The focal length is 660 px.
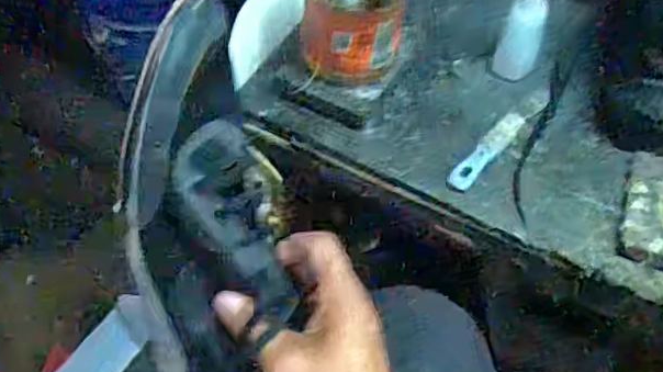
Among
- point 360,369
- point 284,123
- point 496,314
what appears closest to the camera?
point 360,369

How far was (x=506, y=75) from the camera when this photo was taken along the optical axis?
1.921ft

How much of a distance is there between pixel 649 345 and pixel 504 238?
4.56 inches

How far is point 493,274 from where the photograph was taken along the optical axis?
0.500 m

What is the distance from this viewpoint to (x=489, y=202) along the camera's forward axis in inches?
19.85

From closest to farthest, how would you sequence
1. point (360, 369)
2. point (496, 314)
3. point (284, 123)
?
point (360, 369) → point (496, 314) → point (284, 123)

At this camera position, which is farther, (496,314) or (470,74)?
(470,74)

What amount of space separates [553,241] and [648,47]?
0.185 meters

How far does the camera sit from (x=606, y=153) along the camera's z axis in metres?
0.540

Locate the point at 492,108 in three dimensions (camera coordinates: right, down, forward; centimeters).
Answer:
(13.6, -6.6, 57.1)

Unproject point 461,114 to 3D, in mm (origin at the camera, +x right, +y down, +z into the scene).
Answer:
(110, -61, 569)

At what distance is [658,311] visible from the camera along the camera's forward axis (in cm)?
46.3

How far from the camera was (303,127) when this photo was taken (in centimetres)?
55.4

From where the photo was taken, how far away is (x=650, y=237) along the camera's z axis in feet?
1.532

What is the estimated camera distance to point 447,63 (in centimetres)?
60.4

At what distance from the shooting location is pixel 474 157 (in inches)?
20.34

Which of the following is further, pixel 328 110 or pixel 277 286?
pixel 328 110

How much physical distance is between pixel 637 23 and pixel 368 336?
358 millimetres

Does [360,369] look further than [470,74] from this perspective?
No

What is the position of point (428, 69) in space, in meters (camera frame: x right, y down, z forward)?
(0.087, -0.105, 0.601)

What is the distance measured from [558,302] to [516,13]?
241 mm

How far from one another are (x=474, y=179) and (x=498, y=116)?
0.264 feet

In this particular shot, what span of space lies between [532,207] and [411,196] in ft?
0.295
